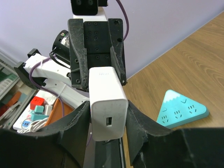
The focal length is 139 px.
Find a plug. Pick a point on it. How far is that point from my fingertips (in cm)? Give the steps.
Where the fingertips would meet: at (107, 102), depth ~ 14.9 cm
Plug: at (107, 115), depth ~ 11.6 cm
Forward = object depth - fingertip depth = 11.6 - 14.9 = -3.3 cm
Right of the fingertips ~ 0.1 cm
Down from the fingertips ~ 0.6 cm
Total distance = sqrt(forward**2 + right**2 + down**2) = sqrt((-3.3)**2 + 0.1**2 + 0.6**2) = 3.4 cm
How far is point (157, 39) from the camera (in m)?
0.737
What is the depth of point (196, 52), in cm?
56.5
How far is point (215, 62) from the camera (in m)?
0.474
